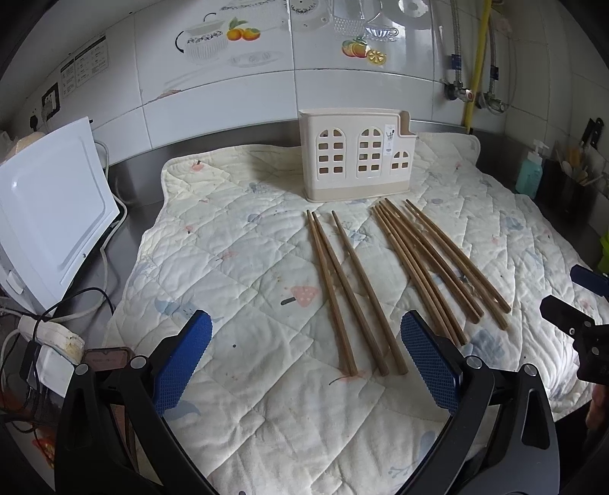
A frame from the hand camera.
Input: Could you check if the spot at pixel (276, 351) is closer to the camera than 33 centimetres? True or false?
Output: True.
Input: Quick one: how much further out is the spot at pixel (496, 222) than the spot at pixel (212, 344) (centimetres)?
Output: ~12.0 centimetres.
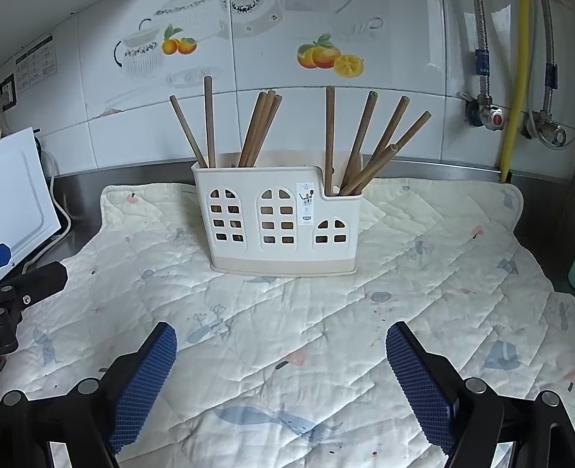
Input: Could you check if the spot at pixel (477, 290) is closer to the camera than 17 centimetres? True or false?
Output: False.
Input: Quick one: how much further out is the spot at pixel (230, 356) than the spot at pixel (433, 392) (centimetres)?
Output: ~19.3 centimetres.
